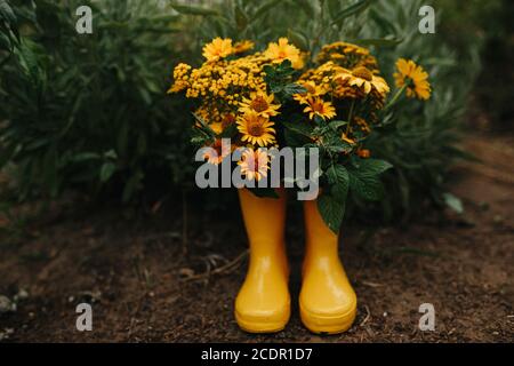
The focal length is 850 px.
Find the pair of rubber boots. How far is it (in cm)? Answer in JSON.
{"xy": [274, 272], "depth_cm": 130.3}
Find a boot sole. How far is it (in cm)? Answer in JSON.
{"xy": [327, 321], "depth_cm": 124.2}
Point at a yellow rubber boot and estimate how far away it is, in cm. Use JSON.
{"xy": [264, 267], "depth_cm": 130.3}
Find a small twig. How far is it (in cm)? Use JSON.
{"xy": [221, 269], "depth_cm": 144.9}
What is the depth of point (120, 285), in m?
1.443
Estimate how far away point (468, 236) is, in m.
1.563
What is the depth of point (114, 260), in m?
1.498
